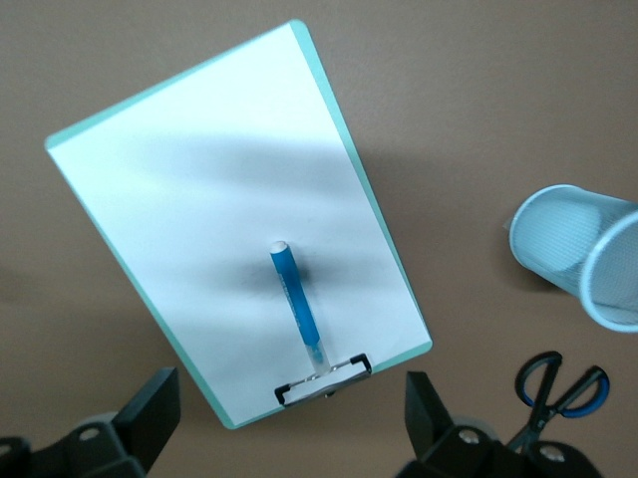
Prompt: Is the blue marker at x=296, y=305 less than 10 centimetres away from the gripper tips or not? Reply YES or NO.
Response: NO.

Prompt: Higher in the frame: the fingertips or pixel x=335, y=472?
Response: The fingertips.

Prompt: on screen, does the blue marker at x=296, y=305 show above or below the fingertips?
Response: Above.

